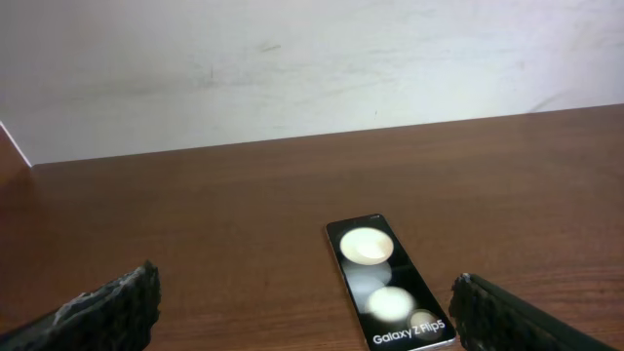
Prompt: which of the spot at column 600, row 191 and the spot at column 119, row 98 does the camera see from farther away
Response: the spot at column 119, row 98

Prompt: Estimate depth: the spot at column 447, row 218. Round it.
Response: 0.38 m

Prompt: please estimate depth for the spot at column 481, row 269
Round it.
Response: 0.31 m

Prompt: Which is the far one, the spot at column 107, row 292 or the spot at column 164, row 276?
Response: the spot at column 164, row 276

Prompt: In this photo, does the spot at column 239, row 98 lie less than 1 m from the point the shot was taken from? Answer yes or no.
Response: yes

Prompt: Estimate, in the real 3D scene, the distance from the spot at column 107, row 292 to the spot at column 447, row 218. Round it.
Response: 0.37 m

